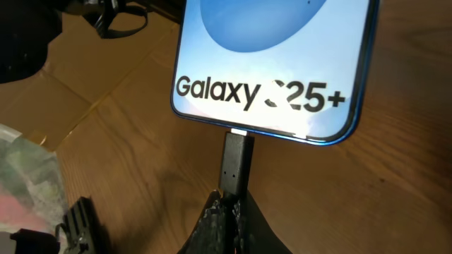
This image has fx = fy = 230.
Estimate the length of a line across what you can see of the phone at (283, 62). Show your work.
Actual size ≈ 7.5 cm
Opposite edges: (178, 46), (365, 75)
Size in the image = √((365 - 178)² + (75 - 46)²) = 189 px
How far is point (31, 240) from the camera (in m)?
0.306
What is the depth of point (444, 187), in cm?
25.7
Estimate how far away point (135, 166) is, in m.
0.527
